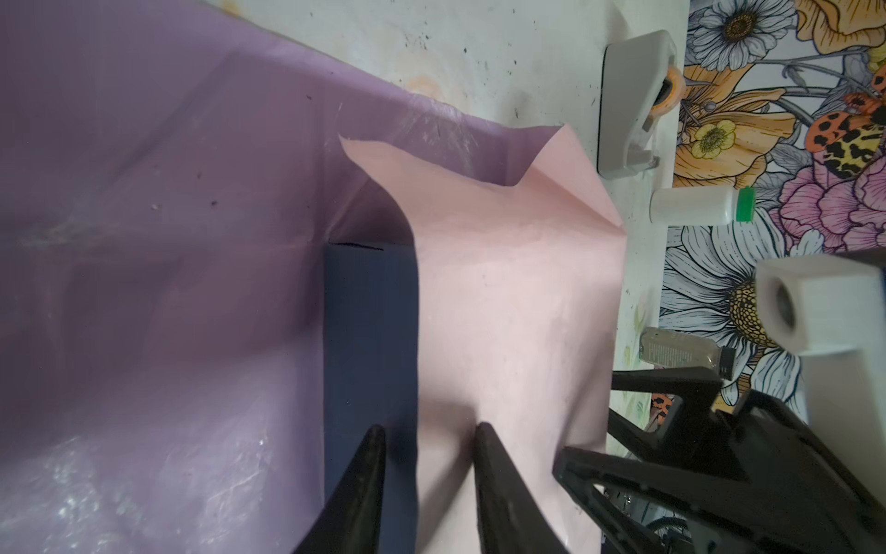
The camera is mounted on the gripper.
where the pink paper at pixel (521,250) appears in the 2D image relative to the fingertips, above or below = above
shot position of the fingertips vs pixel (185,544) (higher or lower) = higher
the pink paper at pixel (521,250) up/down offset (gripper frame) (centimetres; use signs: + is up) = 5
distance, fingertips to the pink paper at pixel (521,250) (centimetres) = 6
